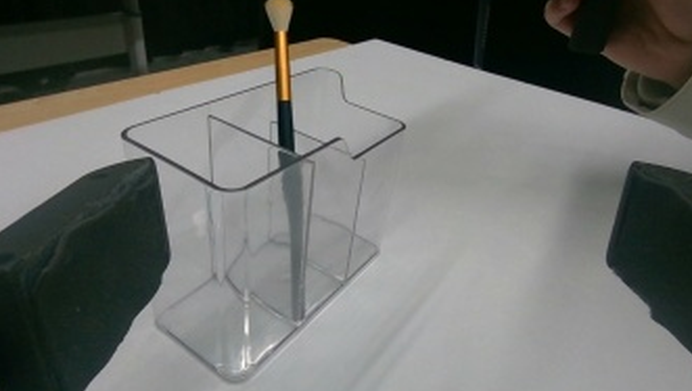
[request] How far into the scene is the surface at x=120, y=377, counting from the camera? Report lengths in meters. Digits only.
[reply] 0.197
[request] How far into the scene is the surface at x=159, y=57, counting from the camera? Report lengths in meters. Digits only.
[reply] 2.509
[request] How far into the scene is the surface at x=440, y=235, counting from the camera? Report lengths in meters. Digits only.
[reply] 0.310
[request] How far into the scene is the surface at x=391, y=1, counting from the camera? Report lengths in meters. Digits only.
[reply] 1.230
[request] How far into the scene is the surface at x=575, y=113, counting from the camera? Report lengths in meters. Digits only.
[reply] 0.560
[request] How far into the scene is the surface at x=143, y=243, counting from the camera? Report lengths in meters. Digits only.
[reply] 0.074
